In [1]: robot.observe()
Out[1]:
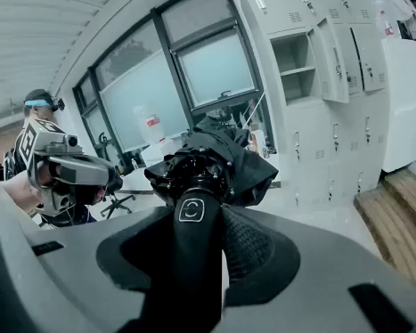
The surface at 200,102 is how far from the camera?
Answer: Roughly 1.59 metres.
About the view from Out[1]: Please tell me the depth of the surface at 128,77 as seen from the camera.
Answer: Roughly 1.62 metres.
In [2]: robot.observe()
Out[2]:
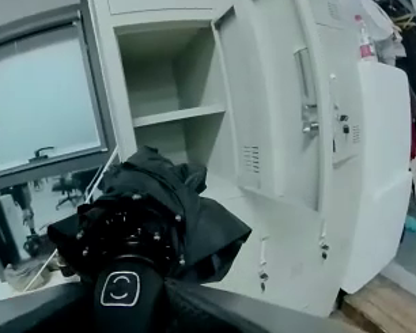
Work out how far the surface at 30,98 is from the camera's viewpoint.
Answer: Roughly 0.85 metres.
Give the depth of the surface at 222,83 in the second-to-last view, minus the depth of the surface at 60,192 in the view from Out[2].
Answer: 0.40 metres.
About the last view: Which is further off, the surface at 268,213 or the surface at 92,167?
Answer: The surface at 92,167.
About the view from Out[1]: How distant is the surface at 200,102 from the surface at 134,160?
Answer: Roughly 1.68 metres.
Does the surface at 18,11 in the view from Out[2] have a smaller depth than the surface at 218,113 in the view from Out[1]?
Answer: Yes.
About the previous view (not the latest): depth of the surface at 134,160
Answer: Roughly 2.36 metres.
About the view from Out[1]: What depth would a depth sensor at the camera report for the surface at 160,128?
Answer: Roughly 1.42 metres.
